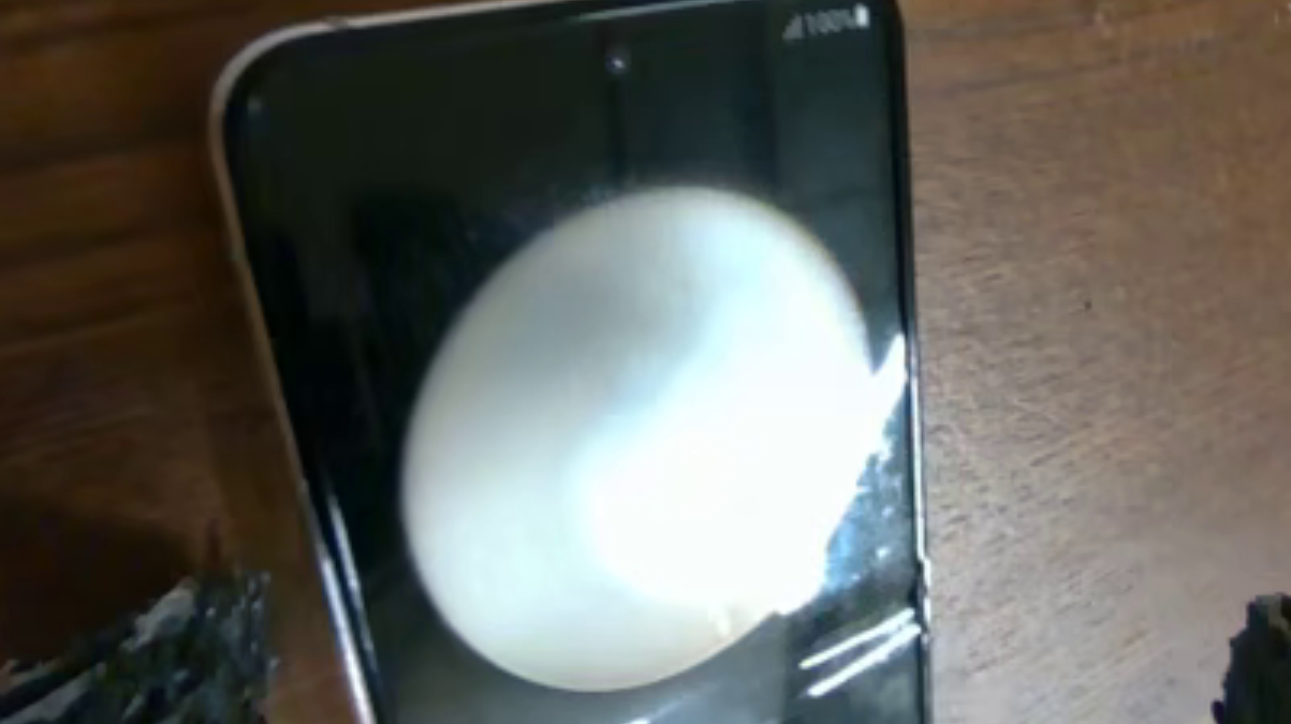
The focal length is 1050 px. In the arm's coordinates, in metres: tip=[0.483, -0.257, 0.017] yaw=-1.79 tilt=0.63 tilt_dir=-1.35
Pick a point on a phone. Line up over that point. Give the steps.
Phone: pixel (426, 130)
Going straight down, the gripper lands at: (643, 553)
Offset right in the image ≈ -0.020 m
Offset up in the image ≈ 0.046 m
Image right, in the arm's axes = (cos(yaw), sin(yaw)) = (cos(-1.79), sin(-1.79)) = (-0.217, -0.976)
Image up, in the arm's axes = (-sin(yaw), cos(yaw)) = (0.976, -0.217)
Move = offset right * image right + offset up * image up = -0.020 * (-0.217, -0.976) + 0.046 * (0.976, -0.217) = (0.049, 0.010) m
Target = tip + move = (0.483, -0.257) + (0.049, 0.010) = (0.532, -0.247) m
Length of the move = sqrt(0.049^2 + 0.010^2) = 0.050 m
Lined up to begin with (within 0.02 m)? 0.050 >= 0.02, so no
